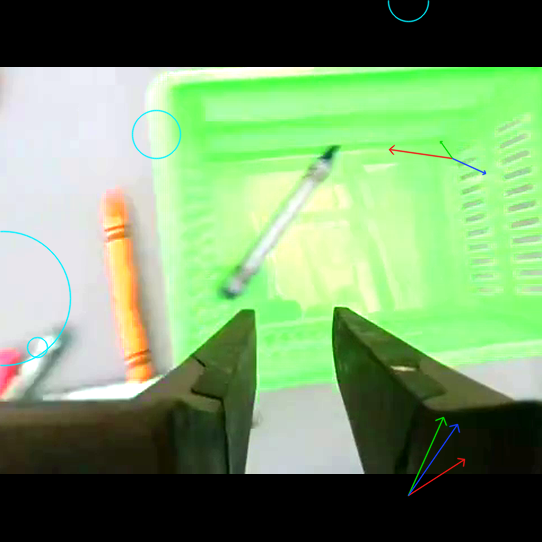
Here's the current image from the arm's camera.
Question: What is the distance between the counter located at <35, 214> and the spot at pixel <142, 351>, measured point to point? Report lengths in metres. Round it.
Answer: 0.09

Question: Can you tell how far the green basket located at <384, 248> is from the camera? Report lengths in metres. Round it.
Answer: 0.19

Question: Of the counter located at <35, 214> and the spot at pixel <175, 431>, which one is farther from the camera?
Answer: counter located at <35, 214>

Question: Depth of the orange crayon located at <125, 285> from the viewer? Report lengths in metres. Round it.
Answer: 0.17

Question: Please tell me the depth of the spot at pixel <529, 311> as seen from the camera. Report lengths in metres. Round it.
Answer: 0.16

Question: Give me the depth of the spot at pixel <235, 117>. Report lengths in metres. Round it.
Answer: 0.16

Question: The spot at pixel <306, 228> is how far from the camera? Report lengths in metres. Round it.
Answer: 0.19

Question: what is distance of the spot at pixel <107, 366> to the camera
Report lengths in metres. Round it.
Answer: 0.17

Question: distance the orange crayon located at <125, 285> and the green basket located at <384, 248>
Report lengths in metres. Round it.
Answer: 0.13

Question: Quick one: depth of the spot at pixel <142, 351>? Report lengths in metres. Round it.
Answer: 0.17

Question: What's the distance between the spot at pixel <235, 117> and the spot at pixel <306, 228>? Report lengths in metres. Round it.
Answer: 0.06

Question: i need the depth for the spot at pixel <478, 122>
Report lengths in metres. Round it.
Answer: 0.19

